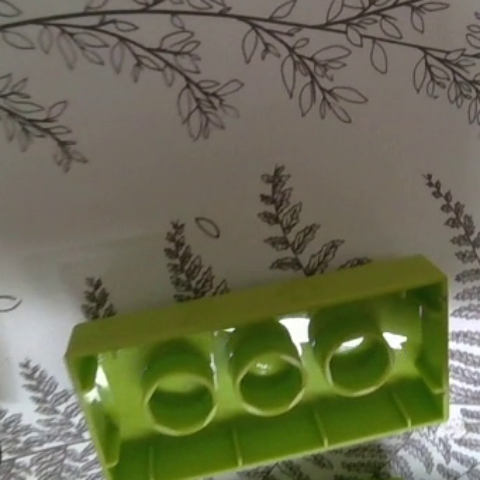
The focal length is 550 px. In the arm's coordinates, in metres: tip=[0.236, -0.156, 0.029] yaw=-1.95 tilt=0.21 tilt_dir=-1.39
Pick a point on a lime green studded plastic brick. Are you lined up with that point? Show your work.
Lime green studded plastic brick: at (248, 377)
Where the gripper would land: (254, 401)
Offset right in the picture ≈ -0.001 m
Offset up in the picture ≈ 0.002 m
Picture right, in the arm's axes = (cos(yaw), sin(yaw)) = (cos(-1.95), sin(-1.95)) = (-0.370, -0.929)
Picture up, in the arm's axes = (-sin(yaw), cos(yaw)) = (0.929, -0.370)
Move = offset right · picture right + offset up · picture up = -0.001 · (-0.370, -0.929) + 0.002 · (0.929, -0.370) = (0.002, 0.000) m
Target = tip + move = (0.236, -0.156) + (0.002, 0.000) = (0.238, -0.156) m
Distance to move = √(0.002² + 0.000²) = 0.002 m
Lined up (within 0.02 m)? 0.002 < 0.02, so yes
